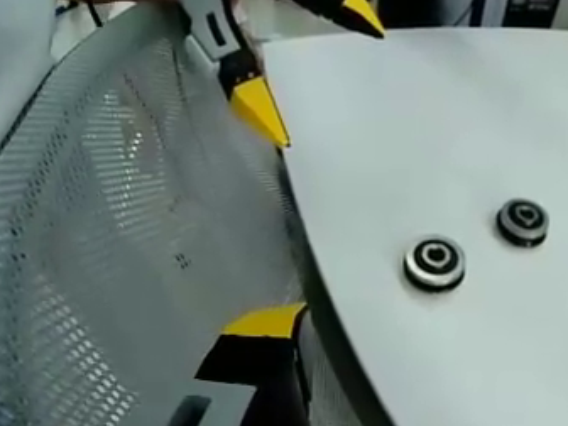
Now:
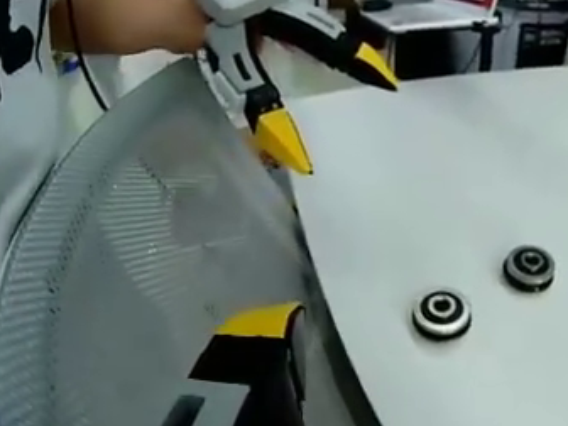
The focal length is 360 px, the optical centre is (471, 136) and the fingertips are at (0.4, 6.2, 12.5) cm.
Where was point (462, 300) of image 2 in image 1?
[456, 250]
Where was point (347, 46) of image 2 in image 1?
out of view
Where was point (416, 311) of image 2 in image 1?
[408, 259]
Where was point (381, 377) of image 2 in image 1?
[370, 332]
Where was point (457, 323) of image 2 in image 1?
[451, 274]
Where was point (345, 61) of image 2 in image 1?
[331, 9]
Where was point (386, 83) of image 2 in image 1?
[373, 31]
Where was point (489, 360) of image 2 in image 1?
[481, 316]
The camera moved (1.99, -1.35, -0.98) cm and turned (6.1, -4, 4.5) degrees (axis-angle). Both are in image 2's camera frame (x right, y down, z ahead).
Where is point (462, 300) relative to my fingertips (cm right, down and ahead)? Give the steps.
Same point in image 1: (456, 250)
Lens distortion: large, but it has little effect on this depth
Without the rotation = (456, 250) rotated by (-6.1, 4, -4.5) degrees = (492, 294)
Disparity in x = 492 - 462 = 30 px
Pixels from centre = 492 - 471 = 21 px
Depth = (focal length × move right - pixels from centre × move ahead) / disparity = (360 × 1.99 - 21 × (-0.98)) / 30 = (716.4 - (-20.58)) / 30 = 736.98 / 30 = 24.6 cm
Right of the camera ≈ -0.7 cm
Down from the camera ≈ 12.0 cm
From the fingertips = (right, down, depth) - fingertips = (-0.7, 12.0, 24.6) - (0.4, 6.2, 12.5) = (-1.1, 5.8, 12.1) cm
Between the fingers? no
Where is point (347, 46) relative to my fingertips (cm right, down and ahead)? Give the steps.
Same point in image 1: out of view, so can't triangulate
Estimated depth ≈ 26.9 cm
Right of the camera ≈ -9.9 cm
Down from the camera ≈ -7.2 cm
From the fingertips = (right, down, depth) - fingertips = (-9.9, -7.2, 26.9) - (0.4, 6.2, 12.5) = (-10.3, -13.4, 14.4) cm
Between the fingers? no
